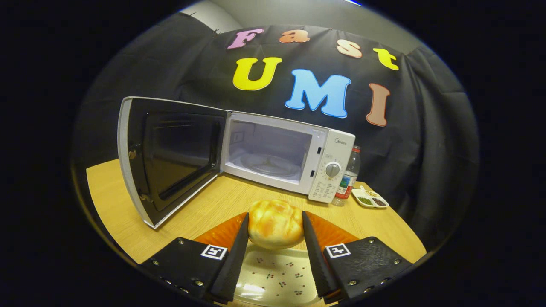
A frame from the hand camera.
Pick the farther one: the surface at <178, 196> or the surface at <354, 174>. surface at <354, 174>
The surface at <303, 171> is it farther from camera than the surface at <250, 167>? no
Where along the depth axis is the surface at <244, 218>, counting from the camera, in cm? Leave out the unit. 13
Work out how far the surface at <261, 227> is from the camera's viewpoint. (Unit: cm) Leave out the unit. 11
The surface at <354, 174> and the surface at <244, 218>: distance, in cm? Leave out the unit. 36
Report the point-to-point distance between the surface at <250, 167> and the surface at <261, 227>. (Unit: cm) Leave out the unit. 39
Tell me how far into the scene the surface at <267, 58> sits, measured from the camera. (Unit: cm) Leave out the unit. 67
What's the straight distance from the surface at <267, 58> over to the surface at <178, 196>, in cm? Leave out the unit. 95
